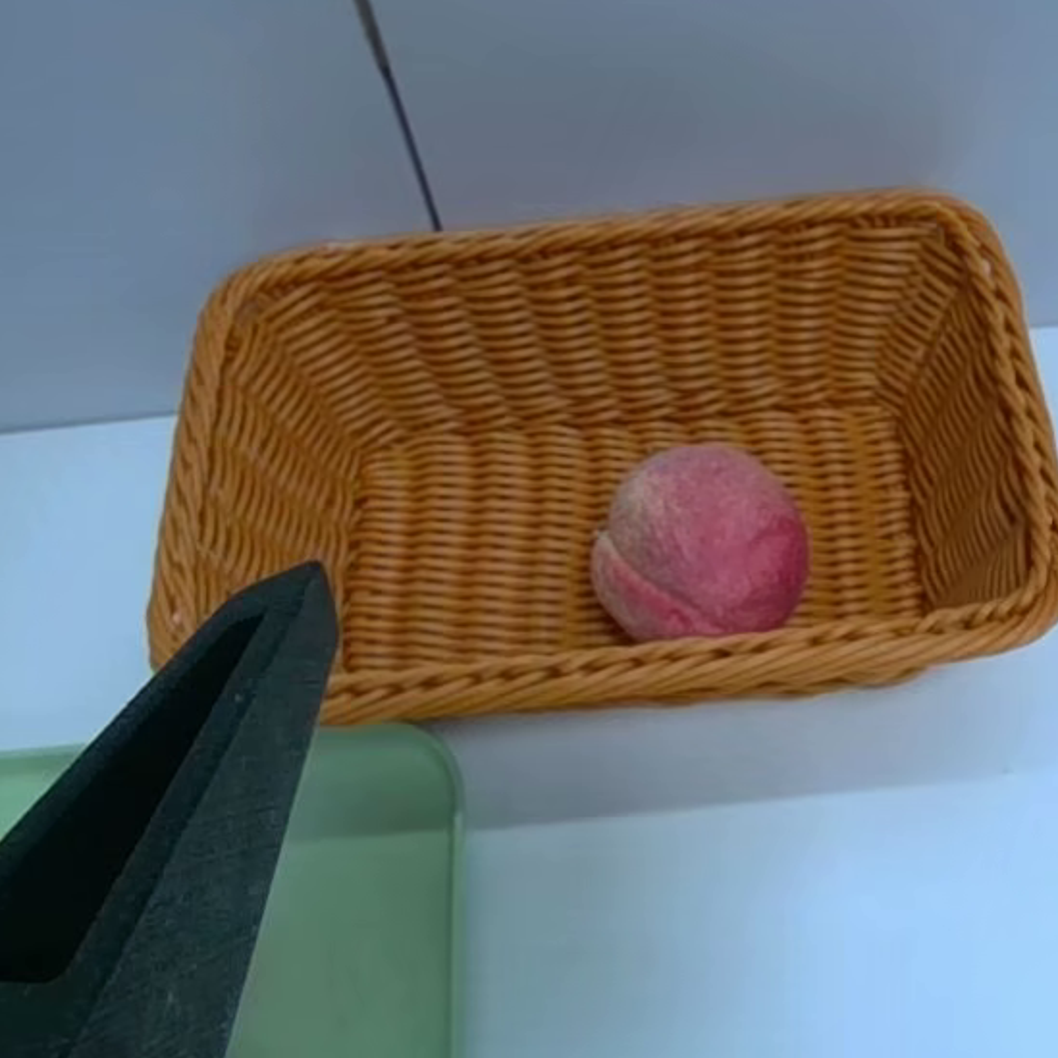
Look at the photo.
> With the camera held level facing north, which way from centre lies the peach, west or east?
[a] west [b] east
b
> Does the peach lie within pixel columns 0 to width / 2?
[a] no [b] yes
a
